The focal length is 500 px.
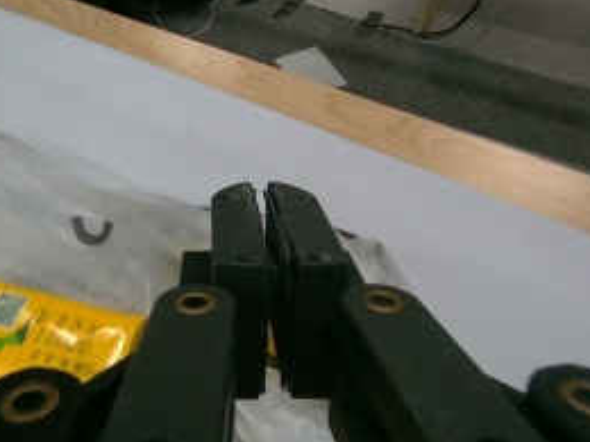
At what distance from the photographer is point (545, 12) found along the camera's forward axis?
157.6 cm

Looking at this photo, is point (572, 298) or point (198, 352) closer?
point (198, 352)

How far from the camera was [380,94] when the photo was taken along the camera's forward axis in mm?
1350

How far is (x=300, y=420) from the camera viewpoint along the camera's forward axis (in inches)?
7.89

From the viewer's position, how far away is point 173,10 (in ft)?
5.20

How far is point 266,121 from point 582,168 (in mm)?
1125

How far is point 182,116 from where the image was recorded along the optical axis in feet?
1.05

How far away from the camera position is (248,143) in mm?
308

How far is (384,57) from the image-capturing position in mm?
1439

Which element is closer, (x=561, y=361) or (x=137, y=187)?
(x=561, y=361)

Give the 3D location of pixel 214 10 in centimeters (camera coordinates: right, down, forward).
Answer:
(-26.6, -69.4, 158.3)

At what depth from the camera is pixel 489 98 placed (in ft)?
4.43

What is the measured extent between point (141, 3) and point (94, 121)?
1472mm

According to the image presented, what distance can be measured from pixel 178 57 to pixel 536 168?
27.0cm

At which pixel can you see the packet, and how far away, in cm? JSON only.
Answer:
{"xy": [1, 352], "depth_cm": 11.7}

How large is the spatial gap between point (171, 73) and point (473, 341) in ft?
0.85

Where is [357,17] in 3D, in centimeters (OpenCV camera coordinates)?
(18.9, -63.7, 155.7)

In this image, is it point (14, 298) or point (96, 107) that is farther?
point (96, 107)
